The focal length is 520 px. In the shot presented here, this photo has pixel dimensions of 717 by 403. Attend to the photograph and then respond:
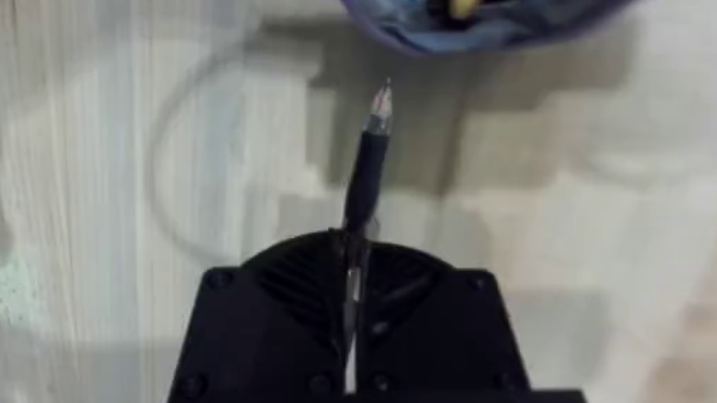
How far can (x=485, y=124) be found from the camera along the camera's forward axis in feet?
0.76

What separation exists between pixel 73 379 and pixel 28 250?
0.09 metres

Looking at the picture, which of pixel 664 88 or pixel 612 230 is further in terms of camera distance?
pixel 612 230

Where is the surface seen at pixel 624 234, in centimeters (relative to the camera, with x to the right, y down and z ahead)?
(12.7, 1.6, 24.8)

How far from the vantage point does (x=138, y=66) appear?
9.07 inches

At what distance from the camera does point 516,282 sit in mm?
263

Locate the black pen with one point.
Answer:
(366,183)

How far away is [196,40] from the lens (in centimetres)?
22.4

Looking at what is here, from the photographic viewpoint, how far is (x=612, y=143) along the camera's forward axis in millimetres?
231

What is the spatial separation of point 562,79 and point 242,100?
14.0cm

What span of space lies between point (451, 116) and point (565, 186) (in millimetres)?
63

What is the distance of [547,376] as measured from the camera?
28.6cm

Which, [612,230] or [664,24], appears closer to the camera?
[664,24]

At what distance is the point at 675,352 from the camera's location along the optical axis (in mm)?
274

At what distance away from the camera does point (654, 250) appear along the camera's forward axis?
0.823ft

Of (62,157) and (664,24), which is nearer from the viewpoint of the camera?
(664,24)

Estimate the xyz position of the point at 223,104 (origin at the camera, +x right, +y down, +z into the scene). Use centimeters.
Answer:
(-6.2, -4.4, 23.5)
